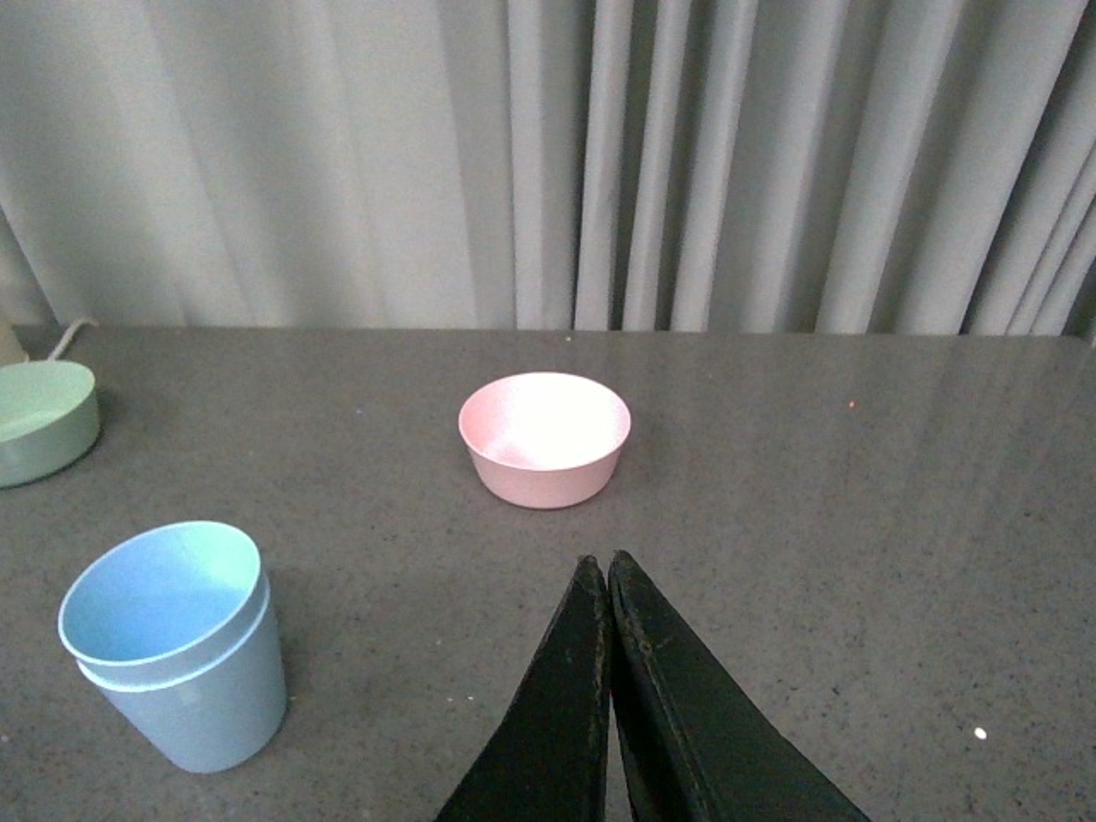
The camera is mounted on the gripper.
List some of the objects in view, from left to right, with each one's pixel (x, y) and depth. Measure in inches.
light green bowl: [48, 410], 22.0 in
light blue cup: [175, 624], 12.7 in
pink bowl: [547, 439], 20.7 in
white curtain: [929, 166], 23.9 in

